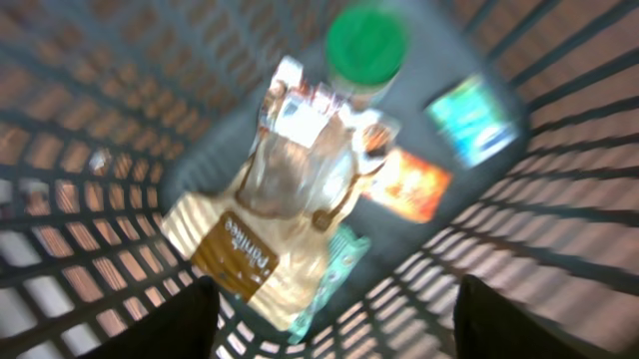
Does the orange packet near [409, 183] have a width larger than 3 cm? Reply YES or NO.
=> YES
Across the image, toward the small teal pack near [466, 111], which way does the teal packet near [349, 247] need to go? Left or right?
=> right
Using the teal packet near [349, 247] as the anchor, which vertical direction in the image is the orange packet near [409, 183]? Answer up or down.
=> up
